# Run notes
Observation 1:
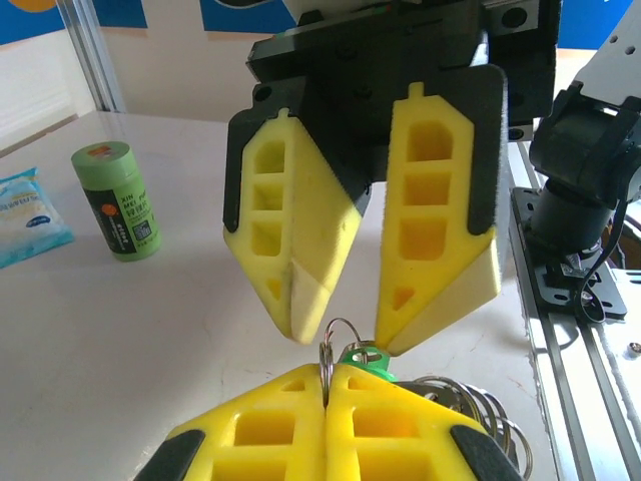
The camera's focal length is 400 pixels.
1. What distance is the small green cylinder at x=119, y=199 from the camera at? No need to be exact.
14 inches
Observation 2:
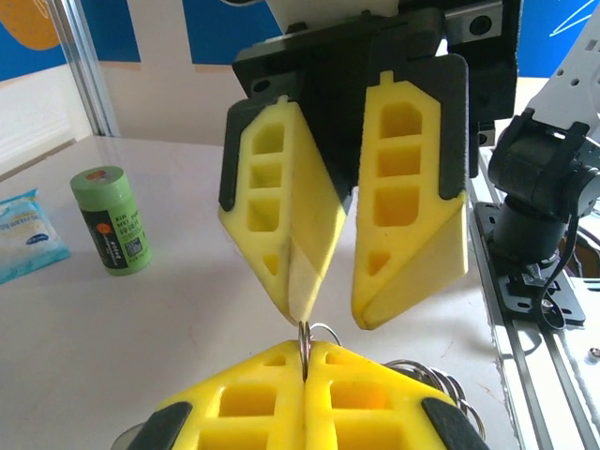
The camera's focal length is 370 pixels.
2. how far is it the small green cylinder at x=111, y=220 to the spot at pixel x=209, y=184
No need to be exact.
9 inches
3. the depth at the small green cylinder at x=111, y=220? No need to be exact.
14 inches
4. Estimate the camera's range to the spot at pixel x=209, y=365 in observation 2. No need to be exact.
12 inches
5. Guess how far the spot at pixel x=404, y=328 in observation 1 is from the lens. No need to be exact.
4 inches
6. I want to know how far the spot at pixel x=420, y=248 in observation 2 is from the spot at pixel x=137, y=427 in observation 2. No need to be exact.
11 inches
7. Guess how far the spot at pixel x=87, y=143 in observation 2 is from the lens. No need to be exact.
28 inches
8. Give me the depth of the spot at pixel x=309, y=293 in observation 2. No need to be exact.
4 inches
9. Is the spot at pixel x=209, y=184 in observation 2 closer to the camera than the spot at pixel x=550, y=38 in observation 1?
No
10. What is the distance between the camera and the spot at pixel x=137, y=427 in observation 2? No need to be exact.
10 inches
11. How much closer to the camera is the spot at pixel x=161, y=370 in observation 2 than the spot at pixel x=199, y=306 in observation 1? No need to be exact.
2 inches
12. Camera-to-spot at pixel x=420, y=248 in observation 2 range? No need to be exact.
3 inches
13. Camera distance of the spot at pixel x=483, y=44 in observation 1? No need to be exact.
4 inches
